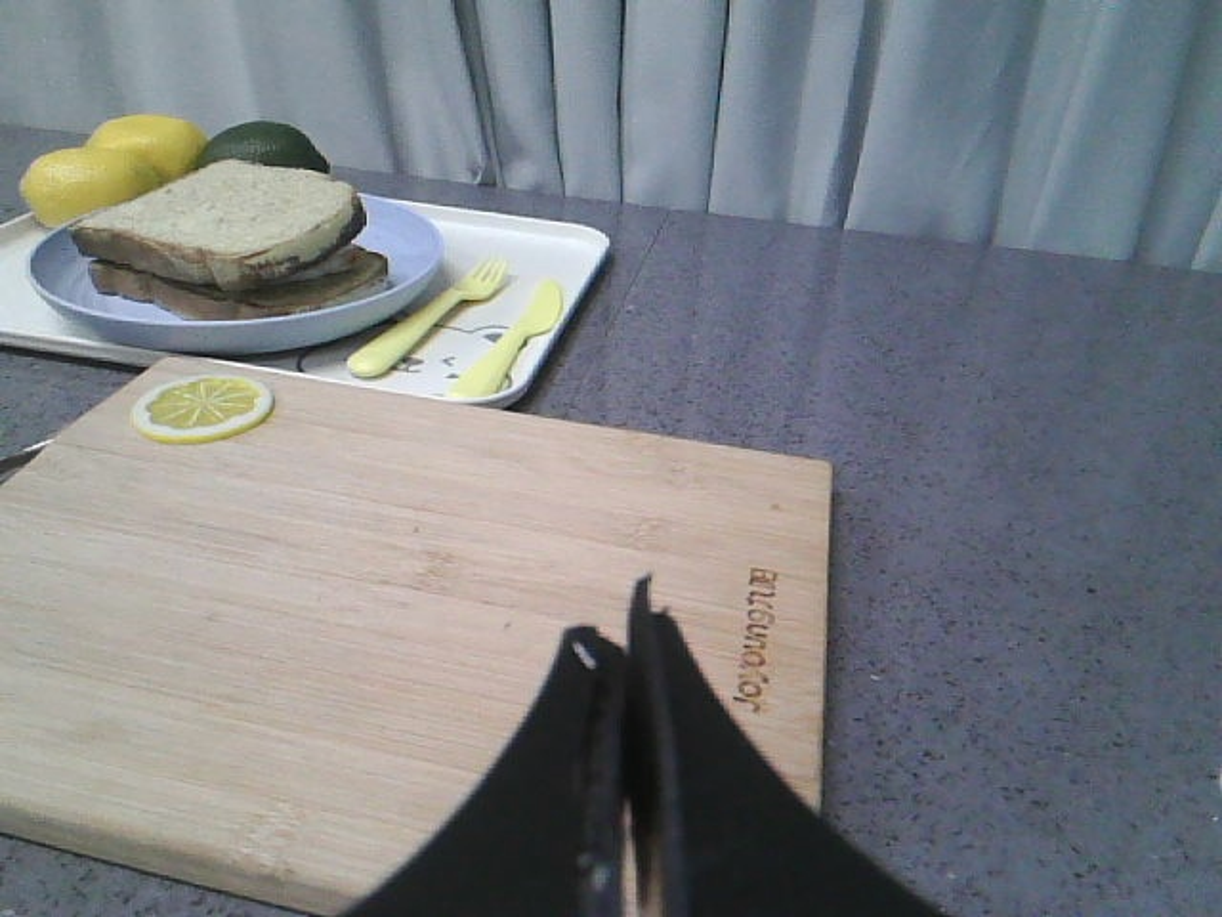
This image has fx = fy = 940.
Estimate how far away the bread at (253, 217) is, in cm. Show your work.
Real span ≈ 12.2 cm
Edges: (131, 267), (342, 182)
Apparent span = √((342 − 131)² + (267 − 182)²) = 227 px
Distance = focal length × real span / apparent span = 940 × 12.2 / 227 = 50.5 cm
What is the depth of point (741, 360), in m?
0.54
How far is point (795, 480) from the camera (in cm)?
40.8
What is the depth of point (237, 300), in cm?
50.1
